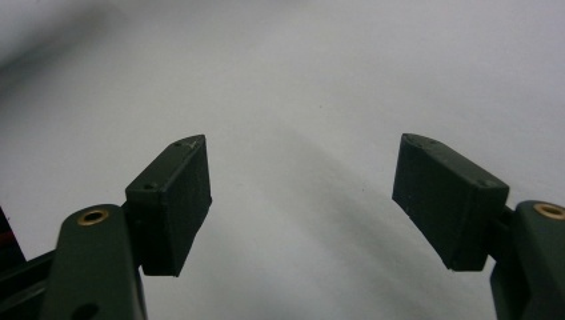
Please tell me the depth of the spot at (52, 238) as seen from the camera. Tell me briefly. Close to 7.2 inches.
So how far away from us is the spot at (379, 284) in this picture? Tell me briefly. Looks like 4.9 inches.
Camera distance of the spot at (32, 22)? Tell me briefly. 12.8 inches, roughly.
What's the camera depth reading for the spot at (496, 222)? Tell me briefly. I'd say 2.7 inches.
